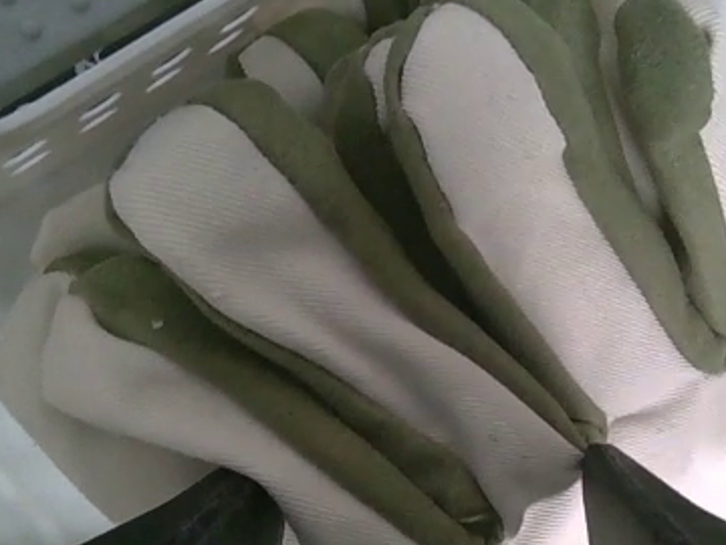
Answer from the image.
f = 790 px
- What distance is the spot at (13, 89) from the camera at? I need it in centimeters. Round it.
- Approximately 11 centimeters.
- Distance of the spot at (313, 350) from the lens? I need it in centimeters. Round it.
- Approximately 12 centimeters.
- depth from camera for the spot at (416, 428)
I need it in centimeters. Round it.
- Approximately 13 centimeters.
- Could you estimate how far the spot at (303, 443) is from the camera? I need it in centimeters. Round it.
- Approximately 12 centimeters.
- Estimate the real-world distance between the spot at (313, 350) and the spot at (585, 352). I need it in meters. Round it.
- Approximately 0.05 meters.
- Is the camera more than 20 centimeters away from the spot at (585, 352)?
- No.
